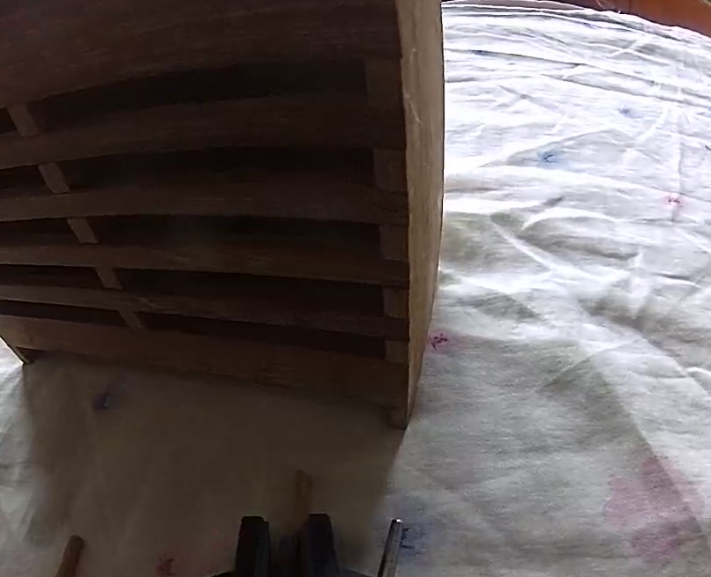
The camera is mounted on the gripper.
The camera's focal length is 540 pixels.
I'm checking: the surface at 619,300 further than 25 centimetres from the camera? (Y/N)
N
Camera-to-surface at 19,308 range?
14.6 centimetres
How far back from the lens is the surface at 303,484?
12.9 centimetres
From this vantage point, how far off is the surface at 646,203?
20.3 centimetres
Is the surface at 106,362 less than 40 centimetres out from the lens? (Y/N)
Y
